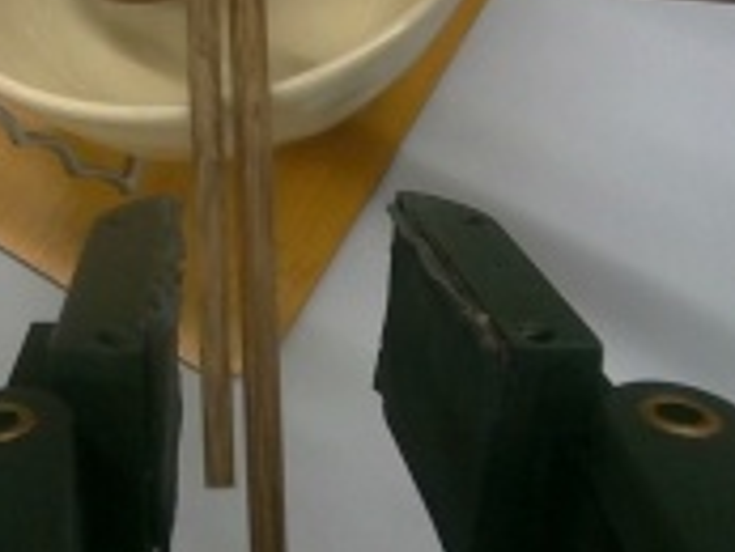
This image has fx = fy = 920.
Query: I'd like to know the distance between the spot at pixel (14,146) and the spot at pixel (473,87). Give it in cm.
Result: 10.7 centimetres
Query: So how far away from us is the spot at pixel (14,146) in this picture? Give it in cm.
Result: 20.6 centimetres
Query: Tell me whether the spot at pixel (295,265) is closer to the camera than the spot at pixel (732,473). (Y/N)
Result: N
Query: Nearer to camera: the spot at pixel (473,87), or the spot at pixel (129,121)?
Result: the spot at pixel (129,121)
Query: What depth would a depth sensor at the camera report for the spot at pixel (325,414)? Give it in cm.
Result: 19.7 centimetres
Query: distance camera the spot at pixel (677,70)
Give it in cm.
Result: 21.8 centimetres
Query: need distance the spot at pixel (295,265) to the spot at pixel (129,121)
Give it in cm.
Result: 6.7 centimetres
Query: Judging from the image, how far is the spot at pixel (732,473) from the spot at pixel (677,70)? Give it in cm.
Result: 16.7 centimetres
